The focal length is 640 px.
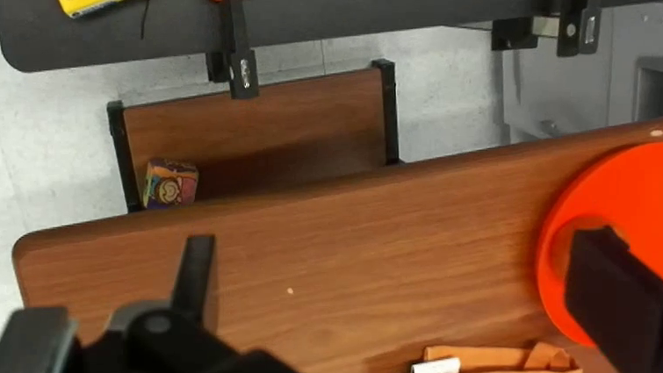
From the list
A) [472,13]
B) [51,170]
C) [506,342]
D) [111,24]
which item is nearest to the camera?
[111,24]

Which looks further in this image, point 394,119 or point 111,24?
point 394,119

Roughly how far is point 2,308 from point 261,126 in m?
0.613

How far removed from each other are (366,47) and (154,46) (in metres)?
0.855

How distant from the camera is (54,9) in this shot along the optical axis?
0.425 metres

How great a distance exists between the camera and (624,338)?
0.143 metres

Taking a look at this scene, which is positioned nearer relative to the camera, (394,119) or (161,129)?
(161,129)

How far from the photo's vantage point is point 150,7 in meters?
0.442

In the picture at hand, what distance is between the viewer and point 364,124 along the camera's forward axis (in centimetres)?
124.4

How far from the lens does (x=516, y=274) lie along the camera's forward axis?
55.2 centimetres

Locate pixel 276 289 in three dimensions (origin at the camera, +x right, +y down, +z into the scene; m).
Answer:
(-0.043, 0.079, 0.494)

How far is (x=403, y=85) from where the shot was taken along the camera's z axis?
1.316 metres

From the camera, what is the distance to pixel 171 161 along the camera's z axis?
1147 millimetres

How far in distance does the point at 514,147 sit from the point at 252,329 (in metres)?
0.254

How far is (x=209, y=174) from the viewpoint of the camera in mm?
1181

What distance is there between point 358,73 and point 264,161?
242 mm

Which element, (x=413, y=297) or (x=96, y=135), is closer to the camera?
(x=413, y=297)

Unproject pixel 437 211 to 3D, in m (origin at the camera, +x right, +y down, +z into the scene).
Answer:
(0.082, 0.020, 0.512)

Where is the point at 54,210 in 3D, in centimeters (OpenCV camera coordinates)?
(-51.7, 4.4, 116.9)

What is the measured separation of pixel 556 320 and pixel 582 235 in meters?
0.429

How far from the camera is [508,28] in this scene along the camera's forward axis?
56.6 cm

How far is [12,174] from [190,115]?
13.35 inches

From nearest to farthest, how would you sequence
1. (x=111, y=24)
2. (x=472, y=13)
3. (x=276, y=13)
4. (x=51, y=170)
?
1. (x=111, y=24)
2. (x=276, y=13)
3. (x=472, y=13)
4. (x=51, y=170)
